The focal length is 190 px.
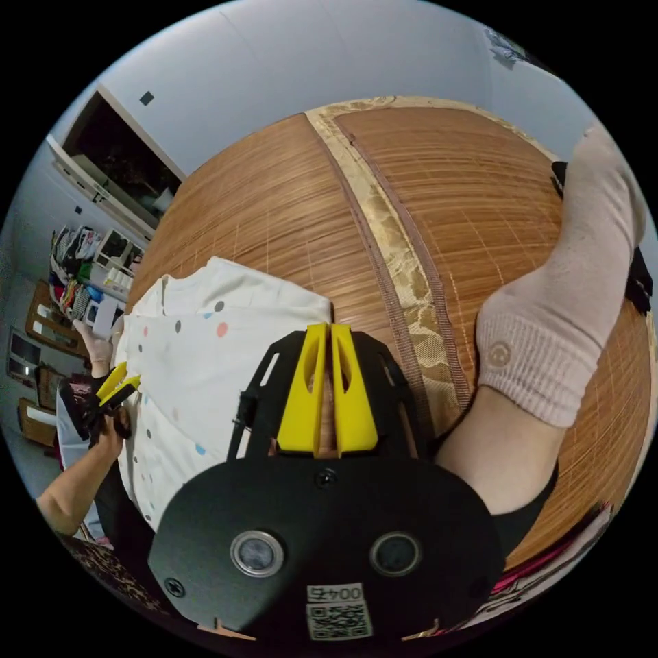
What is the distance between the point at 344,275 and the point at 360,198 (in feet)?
0.597

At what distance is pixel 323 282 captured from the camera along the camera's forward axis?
279 mm

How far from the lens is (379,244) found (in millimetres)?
271

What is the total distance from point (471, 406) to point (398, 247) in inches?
9.52

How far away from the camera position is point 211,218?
47.5 cm

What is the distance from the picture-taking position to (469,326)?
21.2 centimetres

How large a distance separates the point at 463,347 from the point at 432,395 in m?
0.075

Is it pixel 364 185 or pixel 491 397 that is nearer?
pixel 491 397

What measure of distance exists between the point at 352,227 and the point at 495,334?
266 millimetres

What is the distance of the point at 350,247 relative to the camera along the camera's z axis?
0.284 meters

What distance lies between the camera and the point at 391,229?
0.273m

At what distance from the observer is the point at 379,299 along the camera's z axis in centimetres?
24.7

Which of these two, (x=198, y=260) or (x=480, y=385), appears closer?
(x=480, y=385)

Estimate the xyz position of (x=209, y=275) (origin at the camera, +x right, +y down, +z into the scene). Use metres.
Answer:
(-0.263, -0.125, 0.350)

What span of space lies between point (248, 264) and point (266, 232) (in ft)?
0.276

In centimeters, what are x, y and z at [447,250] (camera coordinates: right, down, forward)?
(17.3, -12.3, 23.7)

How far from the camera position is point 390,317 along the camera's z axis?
0.237 m

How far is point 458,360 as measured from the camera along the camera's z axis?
20.8 cm

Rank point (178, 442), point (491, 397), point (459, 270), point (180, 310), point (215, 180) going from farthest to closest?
point (215, 180) > point (180, 310) > point (178, 442) > point (459, 270) > point (491, 397)

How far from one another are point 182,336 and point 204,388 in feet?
0.422

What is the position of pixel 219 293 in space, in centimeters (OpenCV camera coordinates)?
(-21.7, -7.8, 32.8)

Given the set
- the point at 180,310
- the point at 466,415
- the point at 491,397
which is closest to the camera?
the point at 491,397

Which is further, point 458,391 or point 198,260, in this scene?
point 198,260
